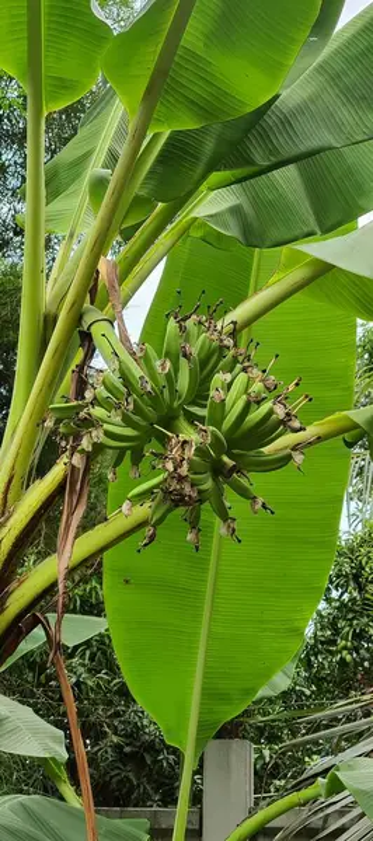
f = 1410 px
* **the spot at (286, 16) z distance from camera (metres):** 2.37
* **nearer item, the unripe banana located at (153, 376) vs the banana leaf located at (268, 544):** unripe banana
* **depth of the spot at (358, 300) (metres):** 2.78
